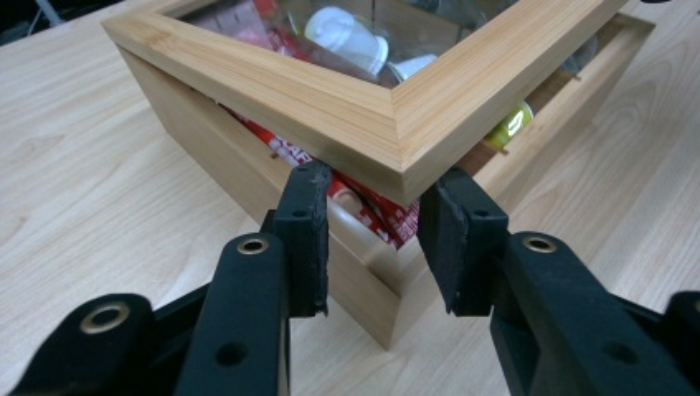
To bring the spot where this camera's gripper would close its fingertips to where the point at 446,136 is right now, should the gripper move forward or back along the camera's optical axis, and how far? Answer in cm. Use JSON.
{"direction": "back", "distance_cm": 2.1}

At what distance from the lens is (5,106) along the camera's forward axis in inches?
11.76

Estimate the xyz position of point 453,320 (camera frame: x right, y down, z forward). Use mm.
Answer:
(53, 63, 185)

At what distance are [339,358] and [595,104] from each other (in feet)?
0.697

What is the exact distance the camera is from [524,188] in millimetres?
196

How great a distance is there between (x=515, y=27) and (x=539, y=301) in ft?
0.370

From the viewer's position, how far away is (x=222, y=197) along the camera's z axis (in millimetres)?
235

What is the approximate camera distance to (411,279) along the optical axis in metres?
0.122

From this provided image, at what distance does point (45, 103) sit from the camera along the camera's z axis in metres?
0.300

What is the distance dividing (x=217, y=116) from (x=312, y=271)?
0.123 m

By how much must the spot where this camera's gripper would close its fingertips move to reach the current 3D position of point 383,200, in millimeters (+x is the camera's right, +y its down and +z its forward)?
(7, -1, 64)

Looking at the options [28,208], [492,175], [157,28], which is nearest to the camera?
[492,175]

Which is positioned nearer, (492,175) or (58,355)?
(58,355)

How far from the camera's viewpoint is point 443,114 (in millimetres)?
96

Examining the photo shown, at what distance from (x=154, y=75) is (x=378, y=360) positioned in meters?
0.196

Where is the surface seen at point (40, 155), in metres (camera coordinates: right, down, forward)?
(-0.230, -0.032, 0.264)

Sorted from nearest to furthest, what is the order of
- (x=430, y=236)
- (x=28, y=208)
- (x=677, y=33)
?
(x=430, y=236), (x=28, y=208), (x=677, y=33)

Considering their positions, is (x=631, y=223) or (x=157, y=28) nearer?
(x=157, y=28)

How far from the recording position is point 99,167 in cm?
25.4

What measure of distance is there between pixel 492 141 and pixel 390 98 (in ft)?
0.247

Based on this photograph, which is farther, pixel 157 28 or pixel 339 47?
pixel 339 47

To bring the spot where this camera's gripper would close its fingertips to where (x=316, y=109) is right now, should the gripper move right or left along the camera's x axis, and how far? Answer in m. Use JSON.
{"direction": "left", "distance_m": 0.020}

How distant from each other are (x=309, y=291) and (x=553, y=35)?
4.66 inches

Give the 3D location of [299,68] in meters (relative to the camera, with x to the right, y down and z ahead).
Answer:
(-0.018, -0.047, 0.129)

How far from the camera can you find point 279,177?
144mm

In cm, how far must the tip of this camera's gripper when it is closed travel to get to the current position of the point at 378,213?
6.5

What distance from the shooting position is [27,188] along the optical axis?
245 millimetres
